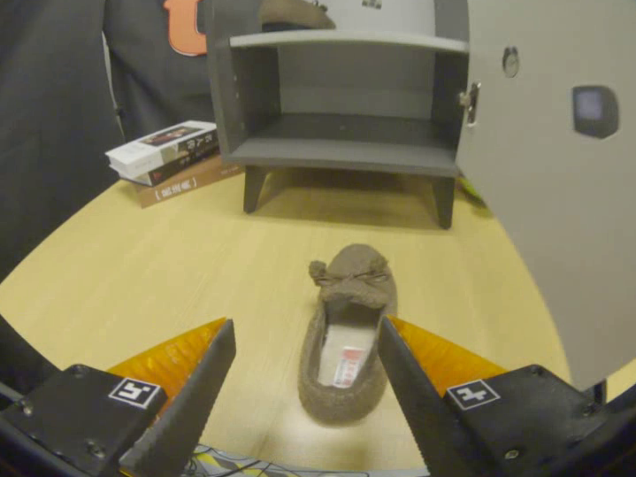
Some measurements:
Query: The grey shoe cabinet at pixel x=341, y=66 is how far from the camera, in inches? Use a full sentence.
Result: The depth of the grey shoe cabinet at pixel x=341, y=66 is 20.2 inches.
Query: How far from the camera would you say the brown slipper at pixel x=346, y=336 is, in inches? Use a full sentence.
Result: Looking through the camera, the brown slipper at pixel x=346, y=336 is about 10.2 inches away.
Query: what is distance of the surface at x=231, y=142 to the camera
I need it in inches. Use a full sentence.
Result: The depth of the surface at x=231, y=142 is 15.7 inches.
Query: Is the surface at x=166, y=90 farther from the camera than the surface at x=289, y=240, or is it the other way around? Use a full sentence.
Result: Between the surface at x=166, y=90 and the surface at x=289, y=240, the one lying at greater depth is the surface at x=166, y=90.
Query: What distance is the wooden table at pixel x=156, y=269 from the camera at, in inches? Use a full sentence.
Result: Along the camera's viewing axis, the wooden table at pixel x=156, y=269 is 14.7 inches out.
Query: Given the surface at x=416, y=292 and the surface at x=222, y=250, return the one closer to the camera. Use a full sentence.
Result: Looking at the surface at x=416, y=292 and the surface at x=222, y=250, what sits nearer the lens is the surface at x=416, y=292.
Query: What's the spatial distance between the wooden table at pixel x=156, y=269 and the brown slipper at pixel x=346, y=336, in inches? Use a full sentence.
Result: Going straight from the wooden table at pixel x=156, y=269 to the brown slipper at pixel x=346, y=336 covers 11.5 inches.
Query: How far is the surface at x=405, y=237 from me, looking through this camera, in inches? Use a full sentence.
Result: The surface at x=405, y=237 is at a depth of 17.5 inches.
